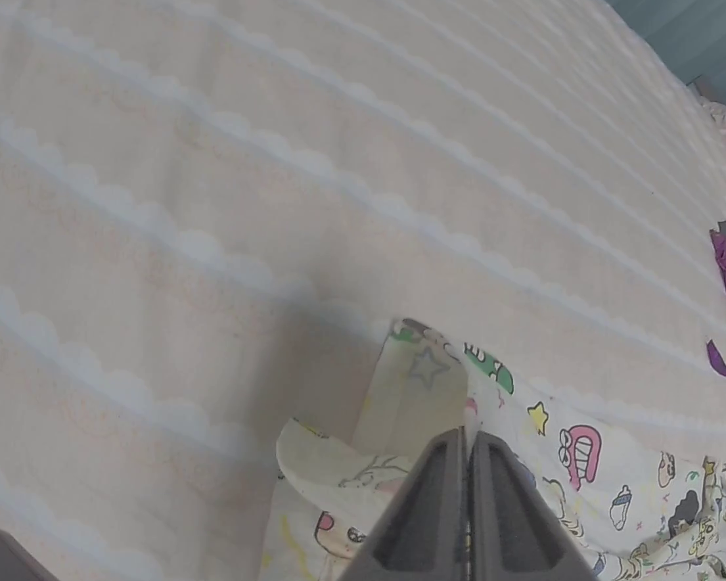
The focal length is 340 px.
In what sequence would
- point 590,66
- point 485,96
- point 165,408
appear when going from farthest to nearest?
point 590,66, point 485,96, point 165,408

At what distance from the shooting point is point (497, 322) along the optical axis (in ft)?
0.706

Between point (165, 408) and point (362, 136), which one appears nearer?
point (165, 408)

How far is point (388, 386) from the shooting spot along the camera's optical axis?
177 mm

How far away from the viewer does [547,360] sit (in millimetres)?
217

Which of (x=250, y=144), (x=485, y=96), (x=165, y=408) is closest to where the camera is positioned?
(x=165, y=408)

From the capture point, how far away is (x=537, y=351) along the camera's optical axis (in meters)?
0.217

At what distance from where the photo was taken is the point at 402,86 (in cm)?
25.1

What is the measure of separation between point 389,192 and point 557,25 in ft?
1.666

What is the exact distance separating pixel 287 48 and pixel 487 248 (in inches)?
8.49

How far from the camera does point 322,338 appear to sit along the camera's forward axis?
18.5 cm

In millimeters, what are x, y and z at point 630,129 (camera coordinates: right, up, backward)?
(393, 248, -374)

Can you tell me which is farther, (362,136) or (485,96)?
(485,96)

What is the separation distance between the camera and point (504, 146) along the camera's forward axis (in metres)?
0.268

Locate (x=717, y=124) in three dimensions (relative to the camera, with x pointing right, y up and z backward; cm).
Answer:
(117.9, 57.8, -66.5)

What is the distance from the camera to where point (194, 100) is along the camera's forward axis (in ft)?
0.653

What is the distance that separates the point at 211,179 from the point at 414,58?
20.8cm

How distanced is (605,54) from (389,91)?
555 millimetres

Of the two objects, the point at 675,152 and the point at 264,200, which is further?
the point at 675,152

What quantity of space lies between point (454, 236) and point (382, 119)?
0.103 metres

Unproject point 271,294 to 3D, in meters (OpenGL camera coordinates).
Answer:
(-0.048, -0.002, -0.184)

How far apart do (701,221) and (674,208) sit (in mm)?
113

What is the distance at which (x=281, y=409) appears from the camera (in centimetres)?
16.9
